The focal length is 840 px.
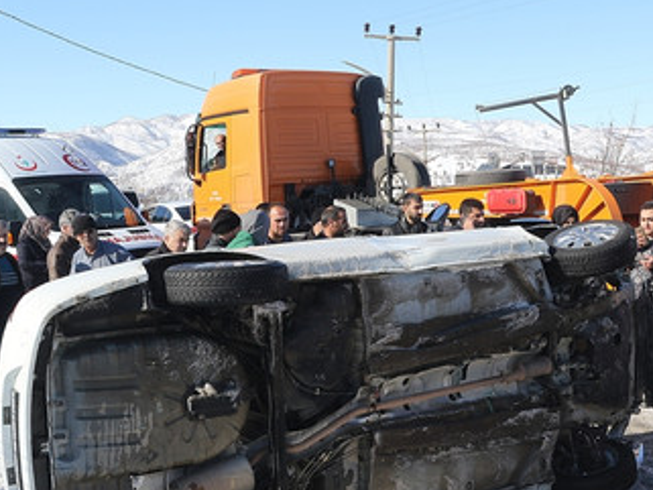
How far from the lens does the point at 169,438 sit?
3938 millimetres

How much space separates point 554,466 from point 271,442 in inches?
82.0

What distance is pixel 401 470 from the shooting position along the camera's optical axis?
4546 mm

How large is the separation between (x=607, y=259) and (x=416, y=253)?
127 centimetres

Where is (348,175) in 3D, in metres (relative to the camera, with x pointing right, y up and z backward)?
(0.31, 0.98, -11.94)

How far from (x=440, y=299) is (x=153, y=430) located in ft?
5.56

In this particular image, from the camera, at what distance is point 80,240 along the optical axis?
704cm

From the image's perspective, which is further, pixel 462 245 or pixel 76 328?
pixel 462 245

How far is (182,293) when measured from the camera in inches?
152

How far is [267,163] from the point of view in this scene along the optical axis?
11.1 metres

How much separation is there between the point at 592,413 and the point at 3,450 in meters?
3.41

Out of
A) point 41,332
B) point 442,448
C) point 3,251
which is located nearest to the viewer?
point 41,332

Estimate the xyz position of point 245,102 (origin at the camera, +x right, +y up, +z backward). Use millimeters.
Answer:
(-1104, 1926, -11309)

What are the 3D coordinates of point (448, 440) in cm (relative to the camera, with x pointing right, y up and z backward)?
(66, -106, -464)

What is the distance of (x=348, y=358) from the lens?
14.3 ft

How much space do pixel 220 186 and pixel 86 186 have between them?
185cm

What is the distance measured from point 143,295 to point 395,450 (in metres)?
1.57

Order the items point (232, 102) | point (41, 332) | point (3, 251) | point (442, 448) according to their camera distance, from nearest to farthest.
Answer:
point (41, 332)
point (442, 448)
point (3, 251)
point (232, 102)

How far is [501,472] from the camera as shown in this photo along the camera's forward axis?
16.2 feet

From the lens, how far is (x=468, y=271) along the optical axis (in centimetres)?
477

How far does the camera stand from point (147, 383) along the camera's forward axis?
3.89 meters

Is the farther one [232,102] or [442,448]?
[232,102]
